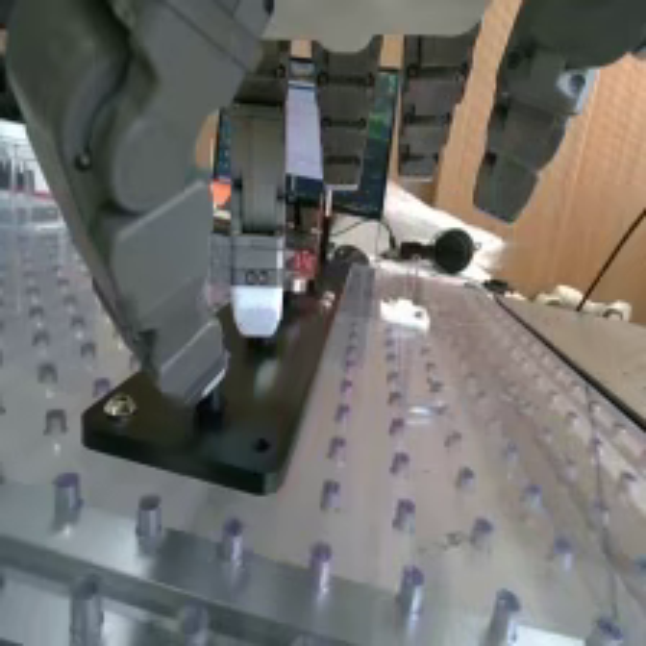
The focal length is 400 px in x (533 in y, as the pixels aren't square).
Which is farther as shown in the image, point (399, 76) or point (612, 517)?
point (399, 76)

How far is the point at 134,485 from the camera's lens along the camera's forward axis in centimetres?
11.8

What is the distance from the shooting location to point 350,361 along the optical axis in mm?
231

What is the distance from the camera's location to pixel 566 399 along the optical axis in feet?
0.776

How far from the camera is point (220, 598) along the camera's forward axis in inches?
3.65

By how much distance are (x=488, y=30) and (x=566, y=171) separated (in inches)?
32.95

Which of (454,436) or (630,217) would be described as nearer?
(454,436)

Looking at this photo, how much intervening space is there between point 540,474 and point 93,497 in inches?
6.39

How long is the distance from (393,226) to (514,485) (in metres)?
1.089

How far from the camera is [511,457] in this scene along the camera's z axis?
169mm

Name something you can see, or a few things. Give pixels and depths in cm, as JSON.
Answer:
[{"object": "bar", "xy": [240, 439], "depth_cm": 13.3}]

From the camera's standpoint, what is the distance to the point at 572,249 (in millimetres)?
2643

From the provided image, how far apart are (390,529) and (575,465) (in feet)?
0.335

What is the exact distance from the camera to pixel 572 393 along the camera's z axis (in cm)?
24.7

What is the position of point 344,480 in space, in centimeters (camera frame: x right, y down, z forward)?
(0.6, 4.2, 13.8)

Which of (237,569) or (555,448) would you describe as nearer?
(237,569)

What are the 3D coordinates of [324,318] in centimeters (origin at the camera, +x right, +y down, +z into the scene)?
(-0.2, -0.2, 26.6)

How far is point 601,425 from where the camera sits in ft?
0.696
